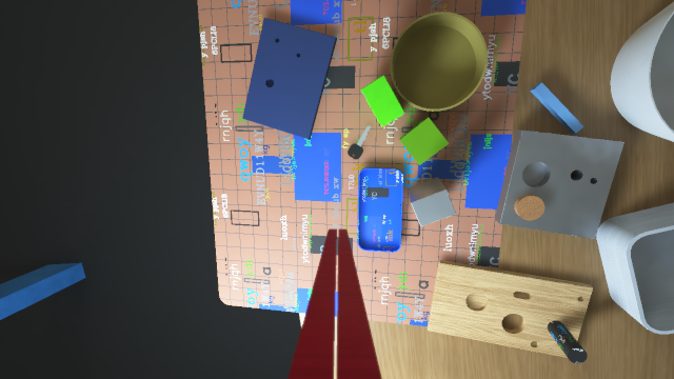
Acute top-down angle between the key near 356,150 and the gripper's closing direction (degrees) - 61 deg
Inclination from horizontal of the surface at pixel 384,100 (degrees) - 0 deg
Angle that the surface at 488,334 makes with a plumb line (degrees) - 90 deg
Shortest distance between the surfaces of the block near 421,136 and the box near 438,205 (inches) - 1.1 inches
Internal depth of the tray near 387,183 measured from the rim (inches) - 0.4 inches
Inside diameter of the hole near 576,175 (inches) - 0.5 inches
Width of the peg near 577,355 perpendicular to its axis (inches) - 0.8 inches
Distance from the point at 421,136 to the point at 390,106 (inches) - 2.9 inches
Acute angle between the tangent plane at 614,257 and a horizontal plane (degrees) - 90 deg
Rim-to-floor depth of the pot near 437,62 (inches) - 1.5 inches
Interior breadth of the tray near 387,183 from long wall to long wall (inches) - 2.3 inches
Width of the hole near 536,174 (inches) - 1.2 inches
